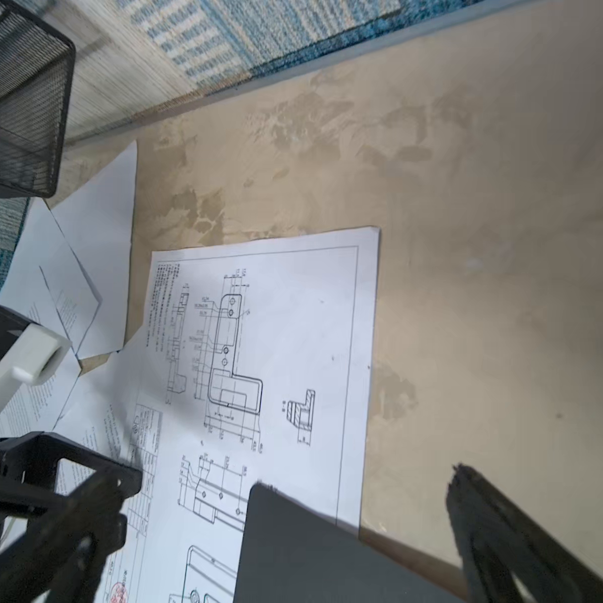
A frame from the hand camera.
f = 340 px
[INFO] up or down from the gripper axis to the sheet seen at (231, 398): Down.
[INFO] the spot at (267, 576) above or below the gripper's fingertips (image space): Below.
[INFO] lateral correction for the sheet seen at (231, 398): Left.
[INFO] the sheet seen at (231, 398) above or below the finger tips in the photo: Above.
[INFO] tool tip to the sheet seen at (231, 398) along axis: 114mm.
